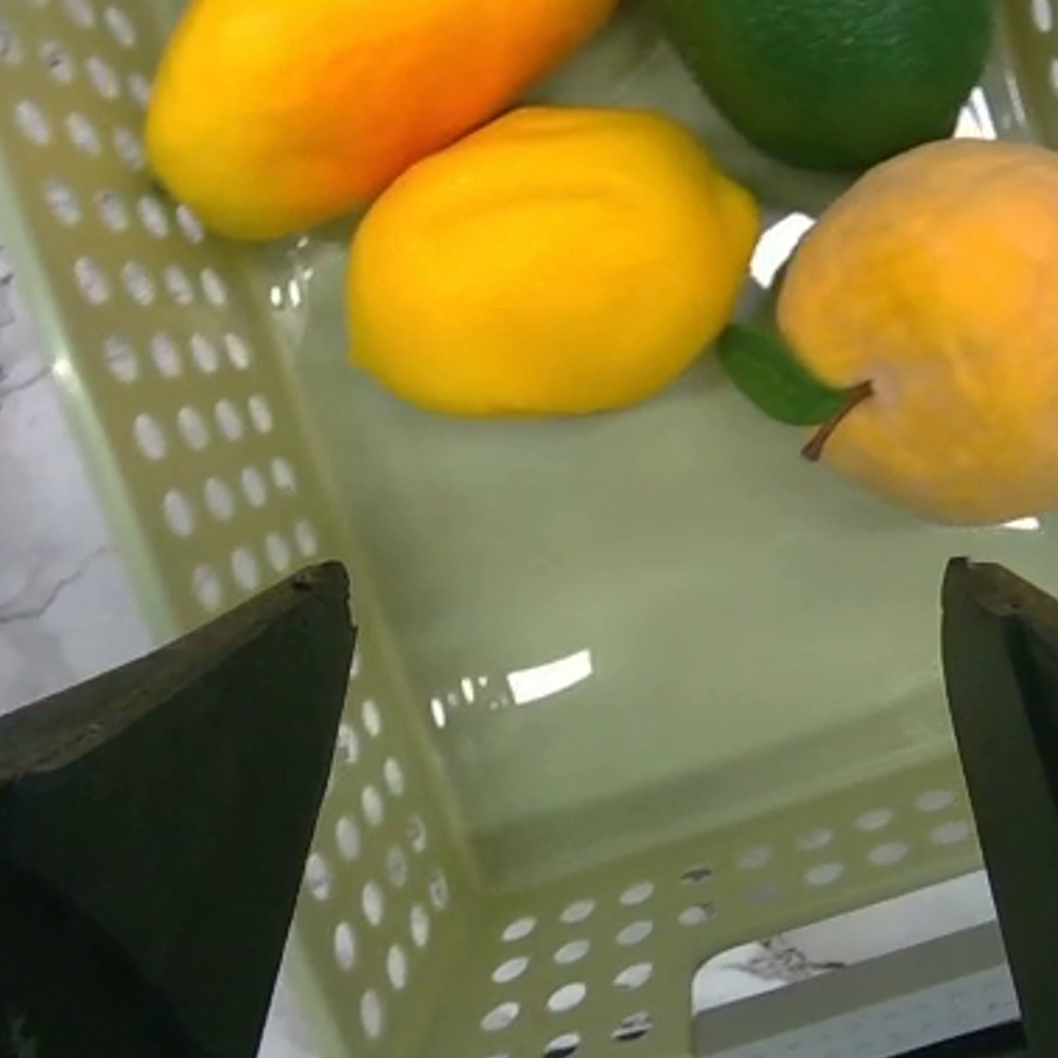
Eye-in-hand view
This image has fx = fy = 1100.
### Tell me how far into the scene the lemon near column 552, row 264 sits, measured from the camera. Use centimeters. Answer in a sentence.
Seen from the camera, the lemon near column 552, row 264 lies at a depth of 20.4 cm.

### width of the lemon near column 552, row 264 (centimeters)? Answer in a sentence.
The lemon near column 552, row 264 has a width of 7.8 cm.

